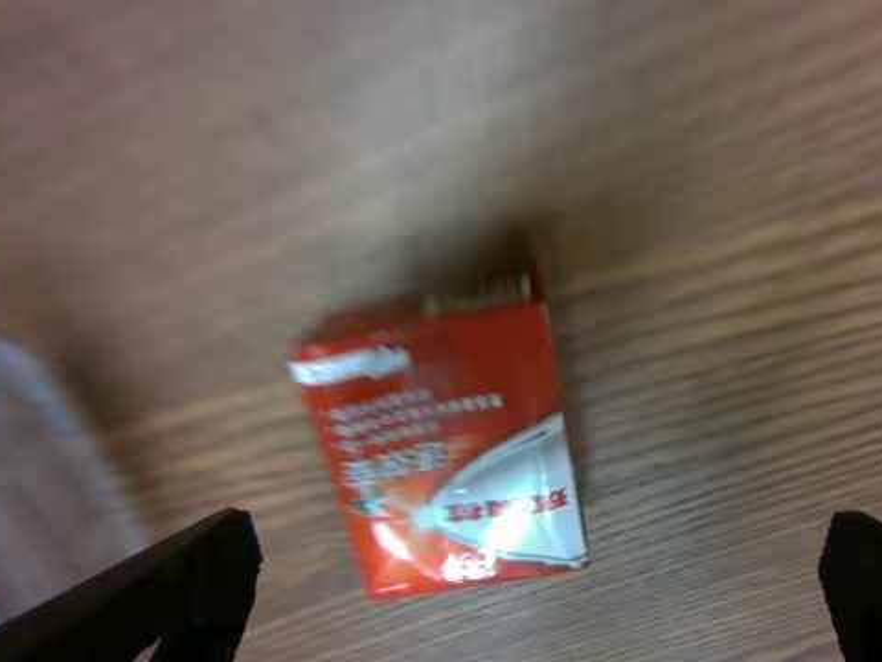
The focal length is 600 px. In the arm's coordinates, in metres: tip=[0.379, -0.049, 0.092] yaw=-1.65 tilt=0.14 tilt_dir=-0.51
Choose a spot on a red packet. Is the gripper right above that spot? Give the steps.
Red packet: at (423, 376)
Where the gripper would land: (516, 377)
Gap right in the picture: about -0.026 m
Gap up in the picture: about 0.000 m
Picture right, in the arm's axes = (cos(yaw), sin(yaw)) = (cos(-1.65), sin(-1.65)) = (-0.079, -0.997)
Picture up, in the arm's axes = (-sin(yaw), cos(yaw)) = (0.997, -0.079)
Move = gap right * picture right + gap up * picture up = -0.026 * (-0.079, -0.997) + 0.000 * (0.997, -0.079) = (0.002, 0.026) m
Target = tip + move = (0.379, -0.049) + (0.002, 0.026) = (0.381, -0.023) m
Distance to move = sqrt(0.002^2 + 0.026^2) = 0.026 m
Lined up (within 0.02 m)? 0.026 >= 0.02, so no
